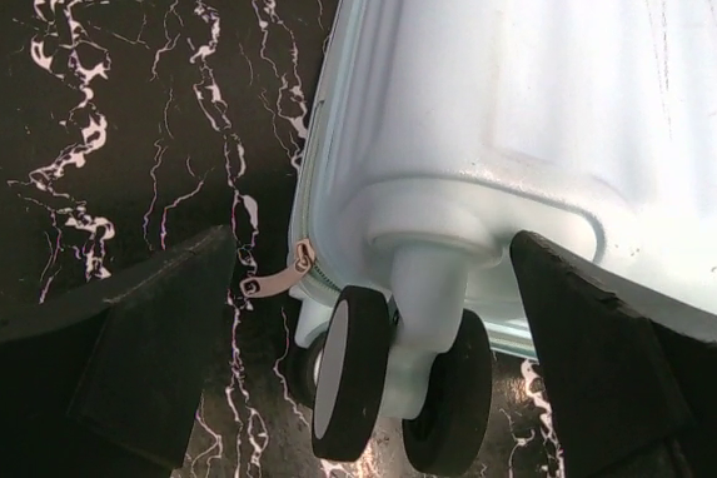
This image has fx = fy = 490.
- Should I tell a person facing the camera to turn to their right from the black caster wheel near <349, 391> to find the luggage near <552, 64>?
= no
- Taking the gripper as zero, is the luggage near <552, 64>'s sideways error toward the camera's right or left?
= right
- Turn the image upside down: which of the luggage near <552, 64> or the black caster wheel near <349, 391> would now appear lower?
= the luggage
